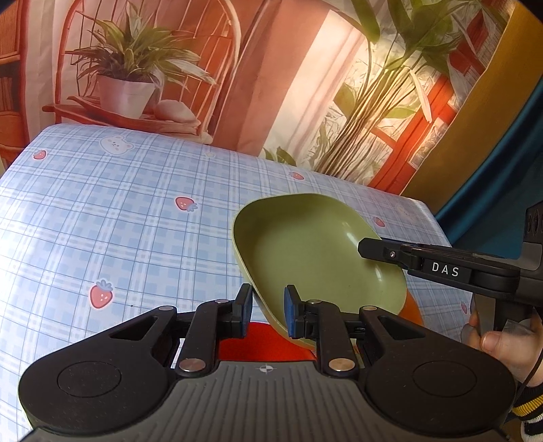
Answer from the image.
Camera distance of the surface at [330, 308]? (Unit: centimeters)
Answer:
9.6cm.
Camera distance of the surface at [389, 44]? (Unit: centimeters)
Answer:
35.3cm.
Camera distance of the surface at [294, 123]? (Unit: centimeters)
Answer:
50.2cm.
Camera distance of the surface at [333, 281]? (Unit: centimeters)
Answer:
19.3cm.
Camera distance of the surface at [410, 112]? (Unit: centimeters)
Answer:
45.8cm.
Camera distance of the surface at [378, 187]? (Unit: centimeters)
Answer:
60.9cm.
